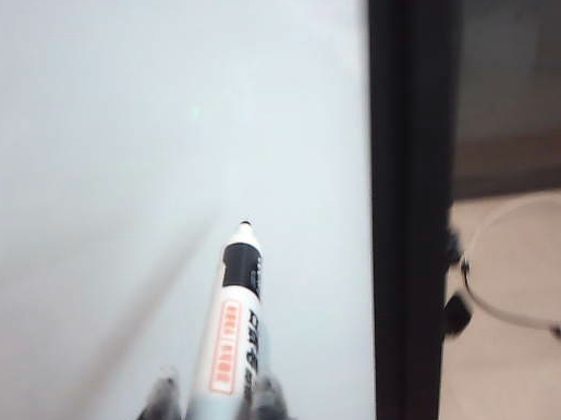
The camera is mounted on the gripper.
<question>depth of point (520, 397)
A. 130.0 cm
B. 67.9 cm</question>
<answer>A</answer>
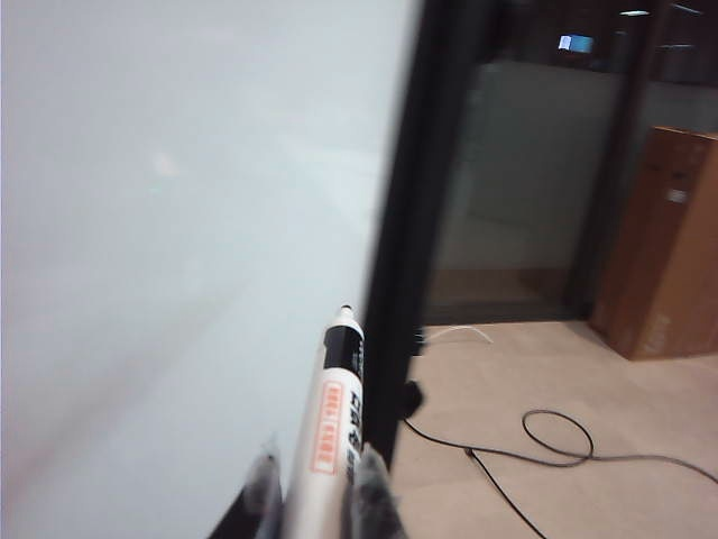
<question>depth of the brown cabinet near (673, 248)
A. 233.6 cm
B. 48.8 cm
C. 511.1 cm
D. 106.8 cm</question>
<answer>A</answer>
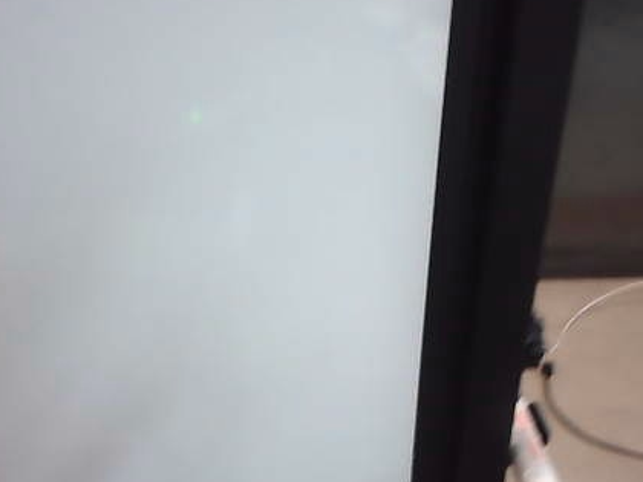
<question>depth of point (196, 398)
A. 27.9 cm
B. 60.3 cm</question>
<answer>A</answer>
